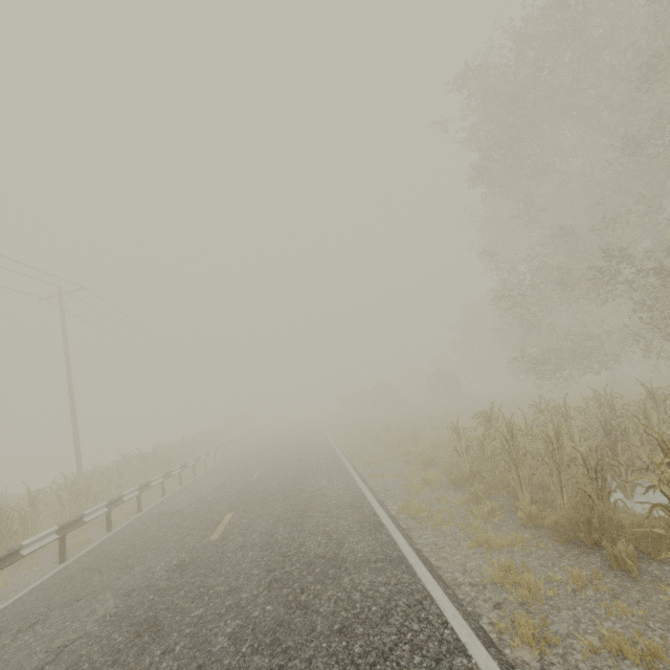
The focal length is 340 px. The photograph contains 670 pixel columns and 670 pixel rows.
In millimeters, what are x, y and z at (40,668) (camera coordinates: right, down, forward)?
(-3500, 3960, 3979)

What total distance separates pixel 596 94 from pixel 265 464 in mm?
20268

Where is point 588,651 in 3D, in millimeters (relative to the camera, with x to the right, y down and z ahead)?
(2362, 2947, 3117)

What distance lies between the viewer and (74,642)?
438 cm

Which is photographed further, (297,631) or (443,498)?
(443,498)

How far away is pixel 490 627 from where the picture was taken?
3.65 metres

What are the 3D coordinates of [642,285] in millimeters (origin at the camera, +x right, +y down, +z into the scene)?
(9781, -1583, 10664)

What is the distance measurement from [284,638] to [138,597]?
3.01 metres

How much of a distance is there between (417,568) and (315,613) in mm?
1591

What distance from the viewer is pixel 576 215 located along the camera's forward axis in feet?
64.5

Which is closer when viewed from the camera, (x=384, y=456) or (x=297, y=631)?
(x=297, y=631)

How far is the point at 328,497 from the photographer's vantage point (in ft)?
29.1

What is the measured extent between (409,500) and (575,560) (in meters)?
3.43

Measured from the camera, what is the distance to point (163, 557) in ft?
22.0

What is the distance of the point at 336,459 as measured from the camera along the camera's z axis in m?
14.5

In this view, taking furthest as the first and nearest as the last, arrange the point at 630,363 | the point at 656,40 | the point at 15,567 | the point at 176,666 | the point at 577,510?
1. the point at 630,363
2. the point at 656,40
3. the point at 15,567
4. the point at 577,510
5. the point at 176,666

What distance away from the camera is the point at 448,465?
32.4 ft

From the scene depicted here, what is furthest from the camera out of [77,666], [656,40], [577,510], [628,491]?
[656,40]

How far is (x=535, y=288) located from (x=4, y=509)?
2159 centimetres

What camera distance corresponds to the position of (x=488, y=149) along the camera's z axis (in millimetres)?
14734

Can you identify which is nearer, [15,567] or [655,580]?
[655,580]
